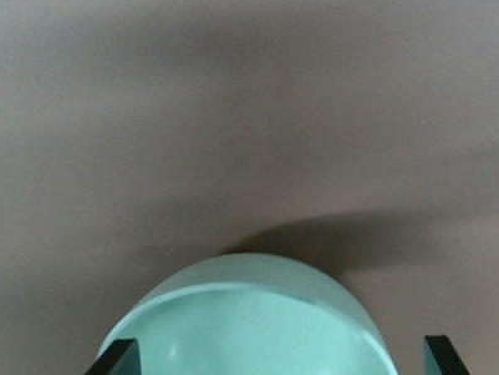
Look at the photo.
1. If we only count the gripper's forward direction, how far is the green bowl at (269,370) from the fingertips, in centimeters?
Ignoring sideways offset, the green bowl at (269,370) is ahead of the fingertips along the tool axis by 8.8 centimeters.
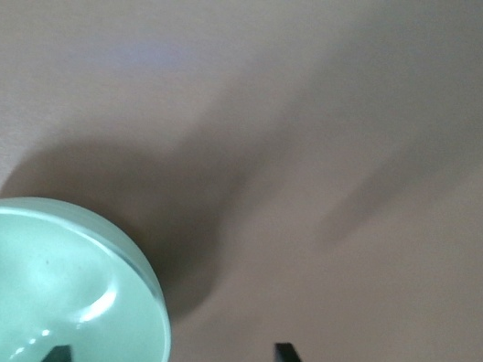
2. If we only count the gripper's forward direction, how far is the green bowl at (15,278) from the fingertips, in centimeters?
Ignoring sideways offset, the green bowl at (15,278) is ahead of the fingertips along the tool axis by 3.9 centimeters.
